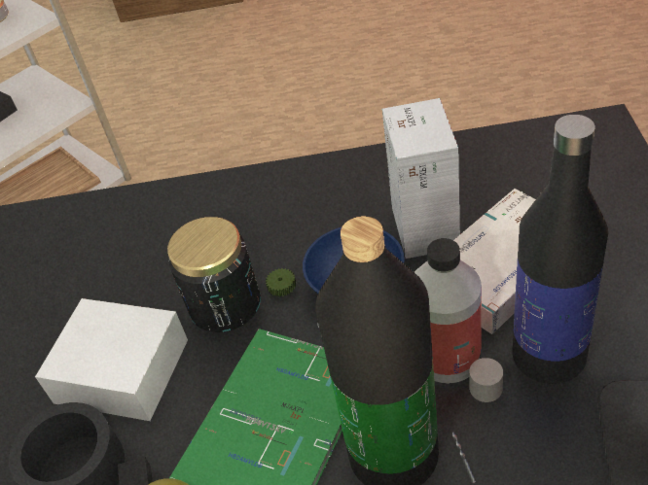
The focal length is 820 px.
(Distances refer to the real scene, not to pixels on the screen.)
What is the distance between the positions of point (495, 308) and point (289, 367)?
227 mm

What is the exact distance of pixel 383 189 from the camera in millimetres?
1061

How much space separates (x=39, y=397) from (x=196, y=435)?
20.2cm

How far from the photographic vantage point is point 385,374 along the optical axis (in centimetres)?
62.7

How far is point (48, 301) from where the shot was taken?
1003 millimetres

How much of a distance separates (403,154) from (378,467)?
0.325 metres

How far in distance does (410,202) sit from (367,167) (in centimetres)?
19.9

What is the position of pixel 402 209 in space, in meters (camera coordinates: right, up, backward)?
(0.087, 0.037, -0.913)

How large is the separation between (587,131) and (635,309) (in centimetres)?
32.0

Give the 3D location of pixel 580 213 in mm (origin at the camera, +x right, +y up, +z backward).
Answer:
(213, 24, -678)

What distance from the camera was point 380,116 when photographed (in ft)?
7.388

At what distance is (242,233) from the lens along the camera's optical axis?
1.039m

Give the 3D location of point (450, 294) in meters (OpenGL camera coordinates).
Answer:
(0.117, -0.048, -0.757)

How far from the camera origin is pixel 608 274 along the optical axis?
0.915m

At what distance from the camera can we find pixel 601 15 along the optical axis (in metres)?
2.444

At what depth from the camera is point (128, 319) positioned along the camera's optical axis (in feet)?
2.931

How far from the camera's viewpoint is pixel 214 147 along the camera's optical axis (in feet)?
7.401
